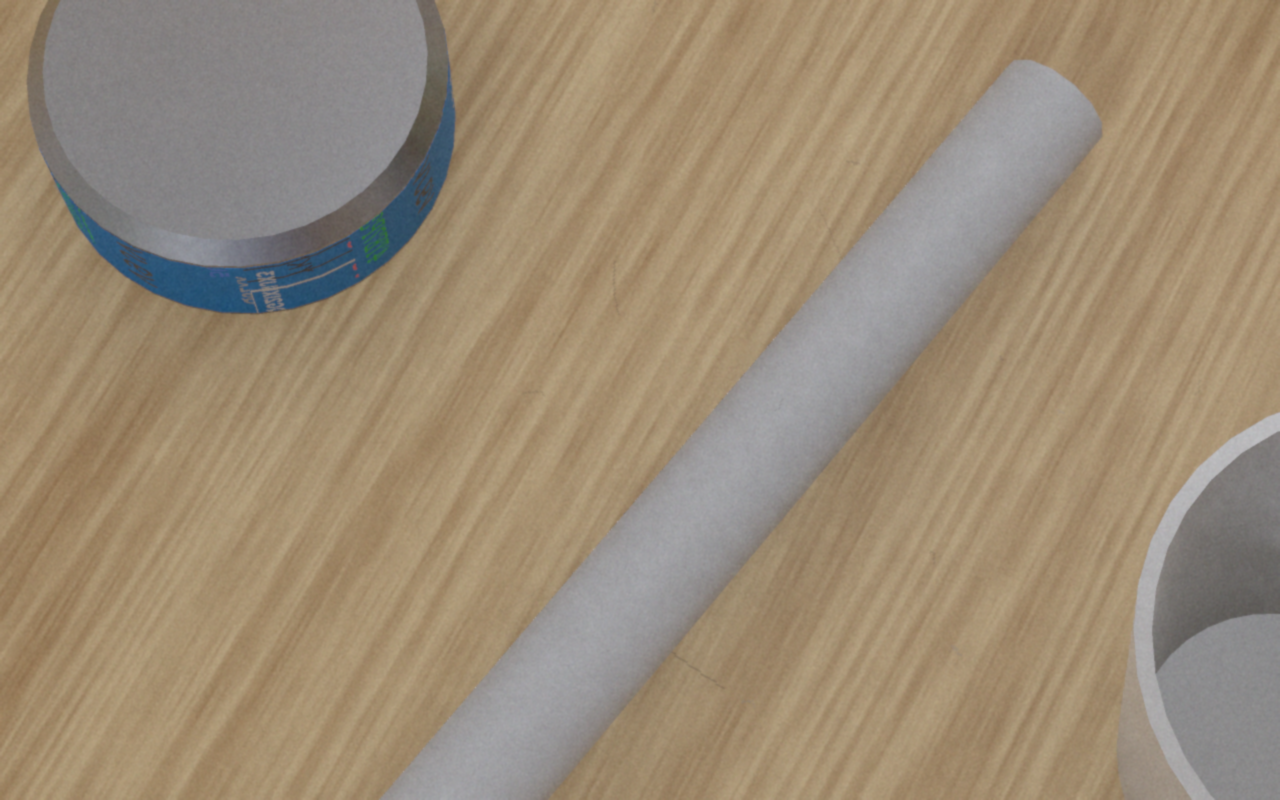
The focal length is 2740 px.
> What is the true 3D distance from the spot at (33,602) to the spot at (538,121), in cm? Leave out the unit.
14.6
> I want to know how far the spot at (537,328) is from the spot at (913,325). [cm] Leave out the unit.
7.9
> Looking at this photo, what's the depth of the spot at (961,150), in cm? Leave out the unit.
55.8
